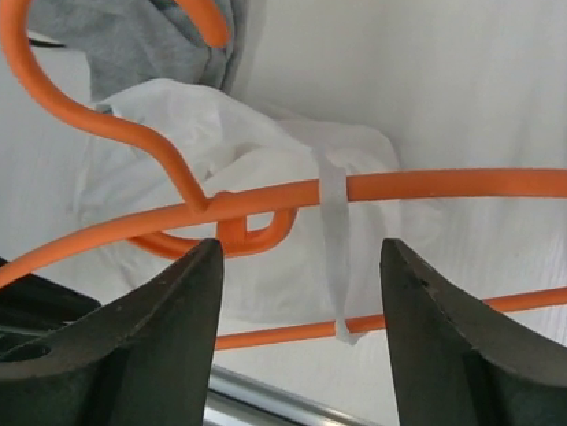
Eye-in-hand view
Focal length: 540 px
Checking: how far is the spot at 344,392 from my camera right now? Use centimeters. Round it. 37cm
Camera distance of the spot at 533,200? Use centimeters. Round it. 33cm
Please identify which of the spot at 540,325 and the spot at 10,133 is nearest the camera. The spot at 540,325
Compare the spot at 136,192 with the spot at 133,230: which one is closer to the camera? The spot at 133,230
